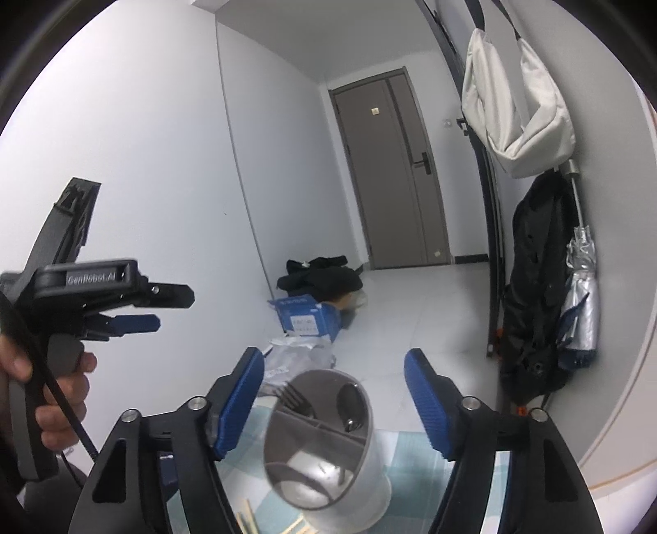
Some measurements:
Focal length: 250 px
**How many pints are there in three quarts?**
There are six pints in three quarts.

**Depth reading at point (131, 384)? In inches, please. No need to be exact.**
Approx. 26in.

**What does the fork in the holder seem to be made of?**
It seems to be made of shiny metal.

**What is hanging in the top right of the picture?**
It is a white fabric bag with a dark strap.

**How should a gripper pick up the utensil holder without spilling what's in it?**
Grip its sides gently and keep it upright.

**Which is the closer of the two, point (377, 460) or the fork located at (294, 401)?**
Point (377, 460).

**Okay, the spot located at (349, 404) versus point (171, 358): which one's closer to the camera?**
The spot located at (349, 404).

